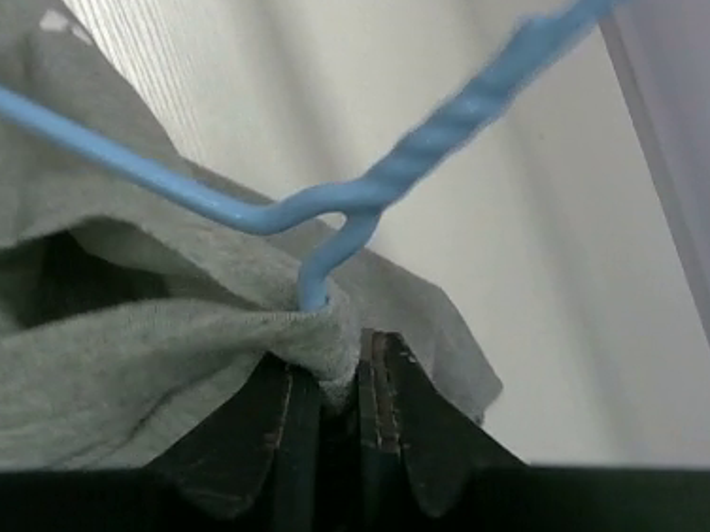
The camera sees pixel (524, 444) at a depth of 522 millimeters.
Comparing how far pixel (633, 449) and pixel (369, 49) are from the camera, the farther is pixel (633, 449).
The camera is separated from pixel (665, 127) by 589 millimeters.
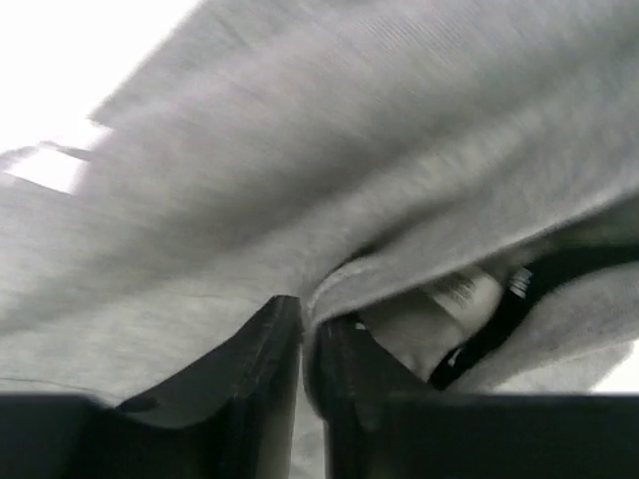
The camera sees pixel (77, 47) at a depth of 227 millimeters.
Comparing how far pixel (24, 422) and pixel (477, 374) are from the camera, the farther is pixel (477, 374).
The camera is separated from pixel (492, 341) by 205 millimeters.
